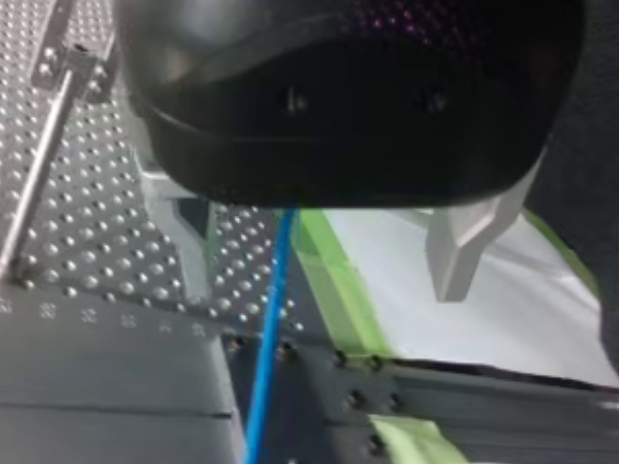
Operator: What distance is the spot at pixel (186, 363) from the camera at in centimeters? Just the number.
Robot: 31.7
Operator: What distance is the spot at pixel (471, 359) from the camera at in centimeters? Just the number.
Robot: 46.5
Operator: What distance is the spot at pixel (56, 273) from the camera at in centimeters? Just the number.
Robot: 31.9
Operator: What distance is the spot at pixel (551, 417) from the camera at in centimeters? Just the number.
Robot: 47.9
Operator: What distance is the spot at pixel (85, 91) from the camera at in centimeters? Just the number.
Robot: 25.5
